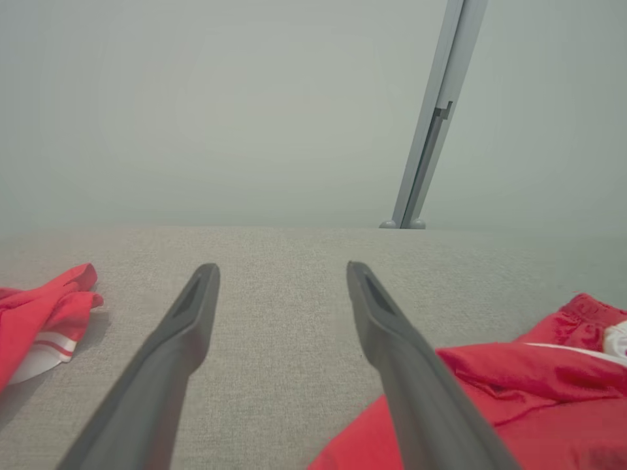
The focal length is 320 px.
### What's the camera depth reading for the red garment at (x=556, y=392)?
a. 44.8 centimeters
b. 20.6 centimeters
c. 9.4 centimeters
b.

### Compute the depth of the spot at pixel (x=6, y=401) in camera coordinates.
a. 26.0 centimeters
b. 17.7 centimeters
b.

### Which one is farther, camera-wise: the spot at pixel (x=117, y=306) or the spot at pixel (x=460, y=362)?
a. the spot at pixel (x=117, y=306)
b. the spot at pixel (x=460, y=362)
a.

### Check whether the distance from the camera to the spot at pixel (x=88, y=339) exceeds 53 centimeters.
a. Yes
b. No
b.

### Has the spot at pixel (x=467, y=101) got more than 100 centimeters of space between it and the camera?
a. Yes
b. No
b.

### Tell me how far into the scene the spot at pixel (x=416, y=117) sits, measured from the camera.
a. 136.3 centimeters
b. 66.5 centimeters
b.

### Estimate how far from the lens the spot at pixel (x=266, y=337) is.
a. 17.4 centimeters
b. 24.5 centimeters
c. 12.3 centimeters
b.

